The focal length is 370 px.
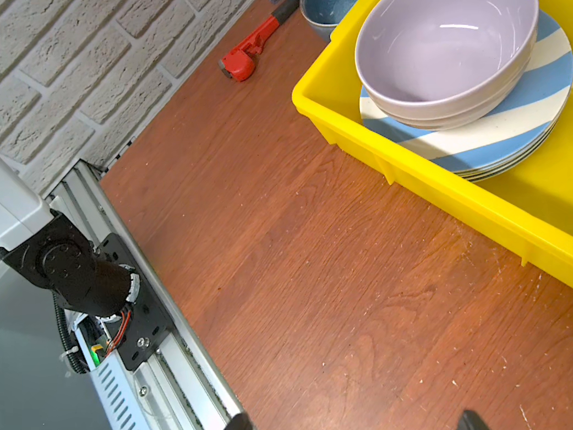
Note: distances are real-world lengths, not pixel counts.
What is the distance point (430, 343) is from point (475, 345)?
0.04m

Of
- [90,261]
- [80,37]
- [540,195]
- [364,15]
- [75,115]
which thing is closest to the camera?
[540,195]

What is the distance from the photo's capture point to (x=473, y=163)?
0.31 metres

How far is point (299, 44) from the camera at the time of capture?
581 mm

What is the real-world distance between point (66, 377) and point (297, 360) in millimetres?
337

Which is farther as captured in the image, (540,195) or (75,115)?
(75,115)

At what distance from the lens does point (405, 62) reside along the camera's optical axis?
1.186 ft

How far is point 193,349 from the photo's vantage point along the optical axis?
1.487ft

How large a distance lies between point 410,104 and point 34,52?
607mm

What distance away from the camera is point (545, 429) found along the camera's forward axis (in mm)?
246

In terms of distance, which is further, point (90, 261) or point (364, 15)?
point (90, 261)

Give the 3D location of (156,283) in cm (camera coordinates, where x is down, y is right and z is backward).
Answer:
(8.5, -16.5, -53.2)

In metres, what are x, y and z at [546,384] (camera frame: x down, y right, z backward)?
(0.124, 0.202, -0.255)

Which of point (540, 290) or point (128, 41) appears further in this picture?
point (128, 41)

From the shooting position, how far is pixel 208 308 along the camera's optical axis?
0.47 m

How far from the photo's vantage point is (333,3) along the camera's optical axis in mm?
533

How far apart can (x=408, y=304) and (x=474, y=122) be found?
0.565ft

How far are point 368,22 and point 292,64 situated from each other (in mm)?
232

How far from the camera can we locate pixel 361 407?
32.7cm

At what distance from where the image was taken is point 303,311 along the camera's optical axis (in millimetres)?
397

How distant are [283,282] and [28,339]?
0.42m

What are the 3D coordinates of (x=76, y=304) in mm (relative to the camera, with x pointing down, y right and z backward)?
(98, -237, -484)

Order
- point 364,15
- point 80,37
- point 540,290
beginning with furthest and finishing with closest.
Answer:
point 80,37
point 364,15
point 540,290
